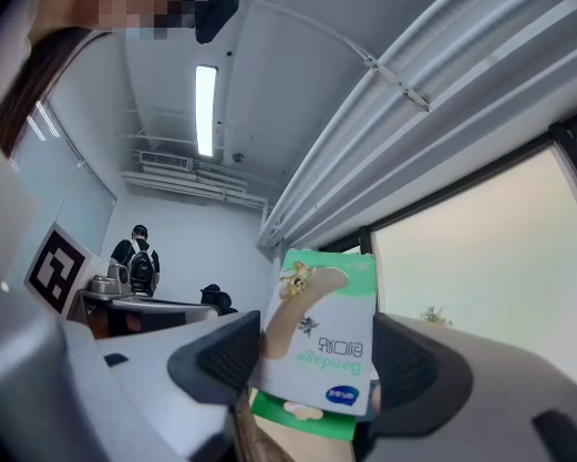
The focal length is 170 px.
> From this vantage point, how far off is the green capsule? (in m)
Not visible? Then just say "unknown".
unknown
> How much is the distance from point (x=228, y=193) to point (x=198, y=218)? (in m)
0.75 m.
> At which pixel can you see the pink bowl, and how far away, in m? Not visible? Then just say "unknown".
unknown
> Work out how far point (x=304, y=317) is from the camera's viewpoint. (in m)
0.09 m.
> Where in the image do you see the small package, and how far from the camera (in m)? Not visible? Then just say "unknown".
(x=320, y=340), 0.08 m
